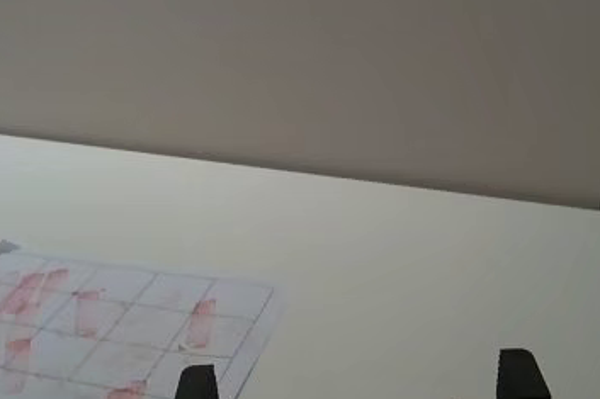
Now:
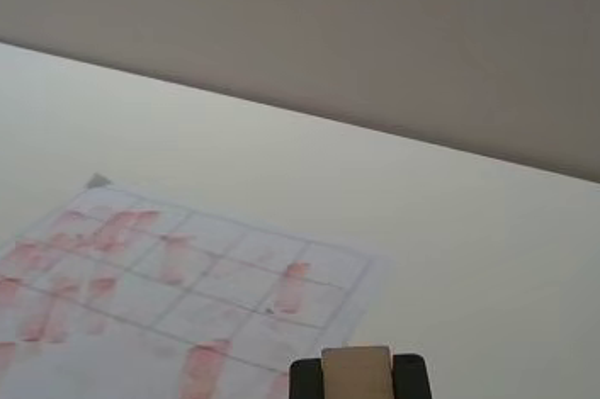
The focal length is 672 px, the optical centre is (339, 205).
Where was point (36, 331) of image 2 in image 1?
out of view
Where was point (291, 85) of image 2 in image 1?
[185, 135]
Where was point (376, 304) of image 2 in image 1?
[278, 329]
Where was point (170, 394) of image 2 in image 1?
out of view
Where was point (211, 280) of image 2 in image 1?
[123, 328]
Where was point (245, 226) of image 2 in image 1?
[152, 273]
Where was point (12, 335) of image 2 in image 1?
out of view
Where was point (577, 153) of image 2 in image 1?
[449, 170]
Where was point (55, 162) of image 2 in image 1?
out of view
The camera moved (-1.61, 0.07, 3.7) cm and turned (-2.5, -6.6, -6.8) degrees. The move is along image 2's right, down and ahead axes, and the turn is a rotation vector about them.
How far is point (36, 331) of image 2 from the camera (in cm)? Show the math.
Same point in image 1: out of view, so can't triangulate
Depth ~ 31.4 cm
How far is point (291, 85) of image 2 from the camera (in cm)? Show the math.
Same point in image 1: (185, 135)
Lens distortion: small
Corrected for the turn = (185, 135) rotated by (2.5, 6.6, 6.8) degrees = (275, 94)
Shift in x = 275 - 291 = -16 px
Pixels from centre = 275 - 339 = -64 px
Depth = (focal length * move right - pixels from centre * move ahead) / shift = (672 * (-1.61) - (-64) * 3.7) / (-16) = (-1081.92 - (-236.8)) / (-16) = -845.12 / (-16) = 52.8 cm
